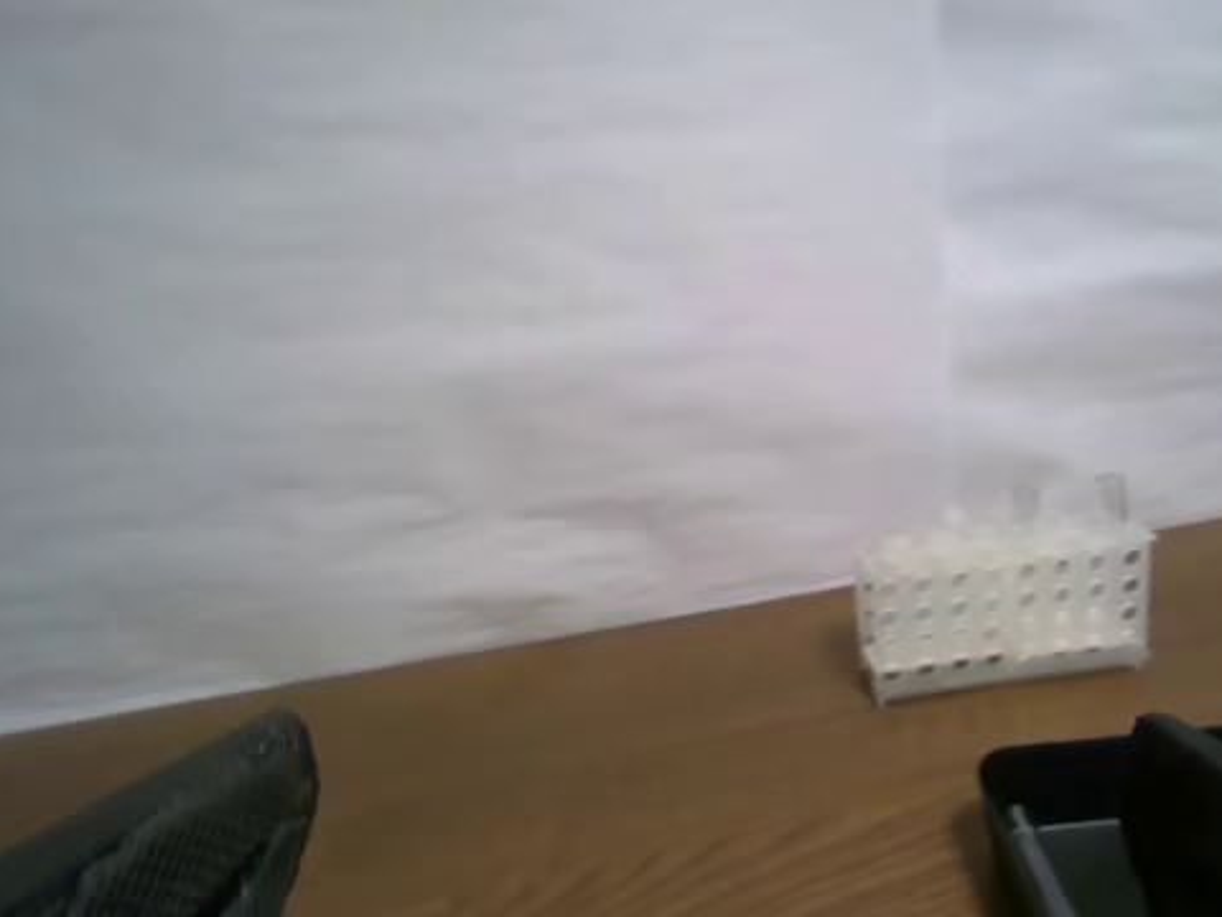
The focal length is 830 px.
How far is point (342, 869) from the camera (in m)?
0.43
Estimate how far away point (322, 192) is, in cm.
54.5
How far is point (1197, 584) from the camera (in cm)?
62.8
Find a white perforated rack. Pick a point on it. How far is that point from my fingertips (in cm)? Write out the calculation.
Where the fingertips would meet: at (714, 765), depth: about 9.7 cm
White perforated rack: at (996, 602), depth: about 51.2 cm
Ahead = object depth - fingertip depth = 51.2 - 9.7 = 41.5 cm
Right of the fingertips: about 17.6 cm
Down from the fingertips: about 5.2 cm
Distance = sqrt(ahead^2 + right^2 + down^2) = sqrt(41.5^2 + 17.6^2 + 5.2^2) = 45.4 cm
